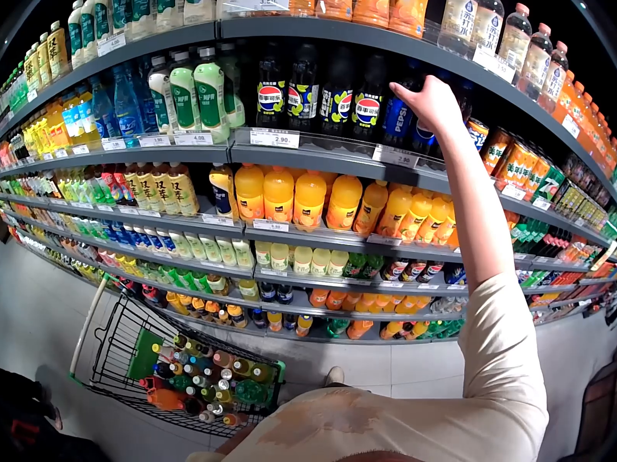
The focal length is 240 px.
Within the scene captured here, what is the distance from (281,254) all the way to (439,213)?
1.758 ft

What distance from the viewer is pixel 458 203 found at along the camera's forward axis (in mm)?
319

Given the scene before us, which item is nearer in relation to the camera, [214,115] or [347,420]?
[347,420]

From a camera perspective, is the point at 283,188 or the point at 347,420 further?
the point at 283,188

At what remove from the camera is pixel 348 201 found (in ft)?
2.033

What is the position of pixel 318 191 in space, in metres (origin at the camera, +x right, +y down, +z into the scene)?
(0.026, -0.100, 0.597)

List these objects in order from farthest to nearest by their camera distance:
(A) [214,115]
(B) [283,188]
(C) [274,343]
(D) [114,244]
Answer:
(C) [274,343] > (D) [114,244] > (B) [283,188] > (A) [214,115]

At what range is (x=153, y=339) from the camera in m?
0.853

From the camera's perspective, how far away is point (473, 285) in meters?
0.320

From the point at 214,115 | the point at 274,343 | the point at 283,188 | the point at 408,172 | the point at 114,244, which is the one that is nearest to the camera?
the point at 214,115

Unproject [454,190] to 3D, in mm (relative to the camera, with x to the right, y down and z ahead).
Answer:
(231, -64, 320)

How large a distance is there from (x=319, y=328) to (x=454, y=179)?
137.2cm

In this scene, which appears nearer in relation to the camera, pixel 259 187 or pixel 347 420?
pixel 347 420

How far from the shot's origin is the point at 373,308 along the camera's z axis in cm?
111.6

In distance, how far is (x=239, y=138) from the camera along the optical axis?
491 mm

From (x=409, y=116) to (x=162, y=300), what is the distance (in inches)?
65.16

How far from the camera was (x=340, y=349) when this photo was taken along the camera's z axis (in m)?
1.523

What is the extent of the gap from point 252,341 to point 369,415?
1381mm

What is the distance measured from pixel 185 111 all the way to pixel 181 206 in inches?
11.91

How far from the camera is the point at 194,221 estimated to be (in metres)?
0.694

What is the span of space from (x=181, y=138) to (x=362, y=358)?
164.9 cm

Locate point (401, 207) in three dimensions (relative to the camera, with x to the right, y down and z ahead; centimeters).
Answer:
(24.7, -6.3, 59.4)

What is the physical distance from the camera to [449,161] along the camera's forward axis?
0.306 meters
